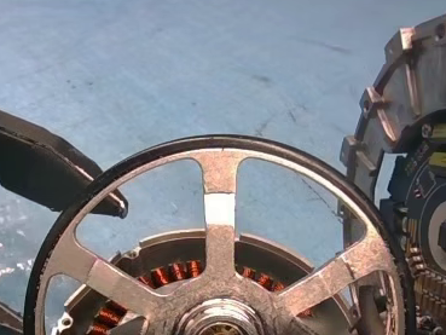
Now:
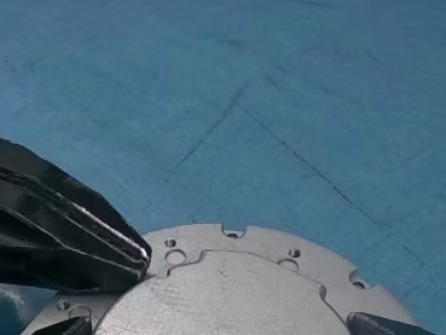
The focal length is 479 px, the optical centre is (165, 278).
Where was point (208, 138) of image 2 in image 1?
hidden
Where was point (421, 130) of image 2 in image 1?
hidden
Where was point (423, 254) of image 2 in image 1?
hidden
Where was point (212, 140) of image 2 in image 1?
hidden
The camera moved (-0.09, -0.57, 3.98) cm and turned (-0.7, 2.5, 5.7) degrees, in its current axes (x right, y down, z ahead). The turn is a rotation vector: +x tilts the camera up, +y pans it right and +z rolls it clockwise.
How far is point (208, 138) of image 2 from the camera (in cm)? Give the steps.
Match in image 1: hidden, so can't triangulate
Depth by eye ≈ 19.6 cm
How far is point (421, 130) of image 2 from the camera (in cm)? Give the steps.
Match in image 1: hidden, so can't triangulate
Depth by eye ≈ 19.1 cm
